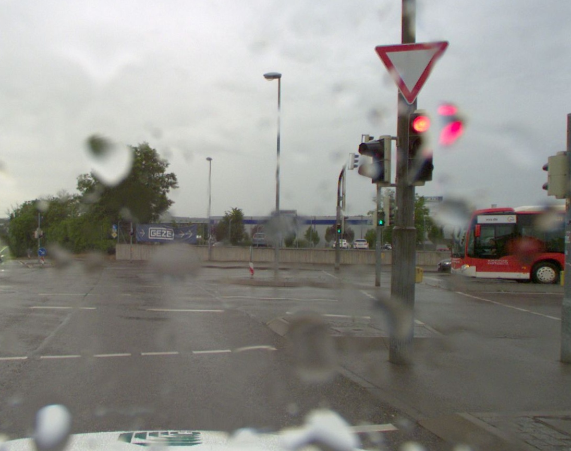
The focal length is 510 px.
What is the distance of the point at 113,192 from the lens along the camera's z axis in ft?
161

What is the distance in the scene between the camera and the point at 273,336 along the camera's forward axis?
26.8 feet

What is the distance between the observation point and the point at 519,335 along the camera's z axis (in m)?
9.80

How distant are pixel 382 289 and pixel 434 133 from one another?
11643mm

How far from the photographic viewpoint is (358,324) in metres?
9.11

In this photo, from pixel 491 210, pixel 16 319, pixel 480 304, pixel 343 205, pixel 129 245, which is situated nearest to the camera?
pixel 16 319

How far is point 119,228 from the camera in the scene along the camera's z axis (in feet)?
147

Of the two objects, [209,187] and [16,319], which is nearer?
[16,319]

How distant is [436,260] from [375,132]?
97.7 feet

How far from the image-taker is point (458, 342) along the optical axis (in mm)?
8397

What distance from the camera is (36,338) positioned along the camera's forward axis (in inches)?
293

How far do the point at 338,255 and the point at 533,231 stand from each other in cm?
1118

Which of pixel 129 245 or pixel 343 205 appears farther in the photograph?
pixel 129 245

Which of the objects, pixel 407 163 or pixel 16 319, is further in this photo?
pixel 16 319

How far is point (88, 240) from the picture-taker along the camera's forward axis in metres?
60.4

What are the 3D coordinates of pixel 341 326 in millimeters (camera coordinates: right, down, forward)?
(810, 1633, 8719)

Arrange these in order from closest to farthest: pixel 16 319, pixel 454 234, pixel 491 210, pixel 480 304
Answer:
1. pixel 16 319
2. pixel 480 304
3. pixel 491 210
4. pixel 454 234

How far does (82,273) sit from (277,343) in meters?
20.0

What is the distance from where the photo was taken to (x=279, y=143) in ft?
67.3

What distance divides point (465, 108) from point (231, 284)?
45.7 ft

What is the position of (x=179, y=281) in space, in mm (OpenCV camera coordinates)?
(-4207, 2186, 19387)

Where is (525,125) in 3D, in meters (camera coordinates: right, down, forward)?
(2.59, -1.11, 6.73)

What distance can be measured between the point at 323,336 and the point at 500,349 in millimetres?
2556
